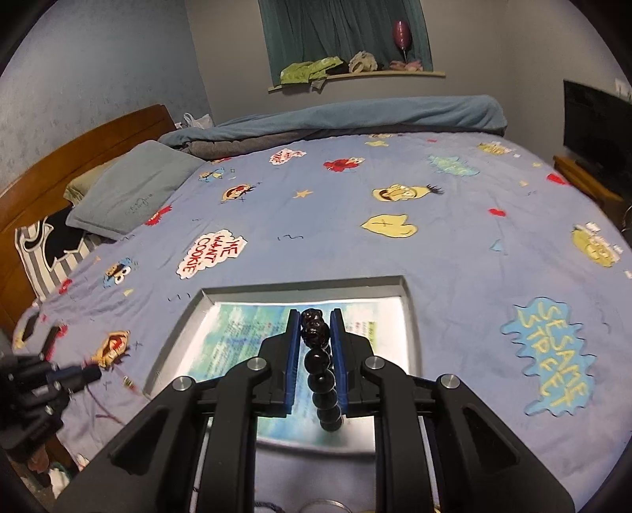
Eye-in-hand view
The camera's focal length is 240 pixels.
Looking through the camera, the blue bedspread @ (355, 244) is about 39.2 cm away.
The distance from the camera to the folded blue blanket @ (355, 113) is 96.2 cm.
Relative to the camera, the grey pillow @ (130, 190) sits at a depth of 77.2 cm.
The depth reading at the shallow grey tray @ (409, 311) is 24.2 cm.
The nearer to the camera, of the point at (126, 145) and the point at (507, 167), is the point at (507, 167).
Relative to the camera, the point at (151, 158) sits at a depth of 94.8 cm.
